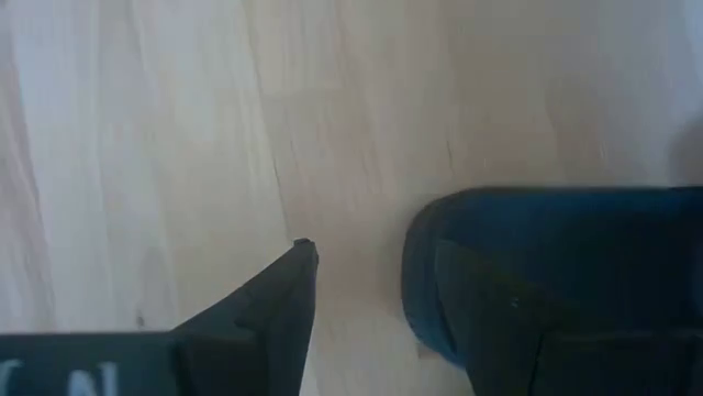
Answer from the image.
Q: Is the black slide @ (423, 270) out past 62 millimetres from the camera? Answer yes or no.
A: Yes.
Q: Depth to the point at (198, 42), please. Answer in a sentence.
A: The depth of the point at (198, 42) is 157 millimetres.
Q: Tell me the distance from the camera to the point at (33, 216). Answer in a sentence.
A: Along the camera's viewing axis, the point at (33, 216) is 140 millimetres out.
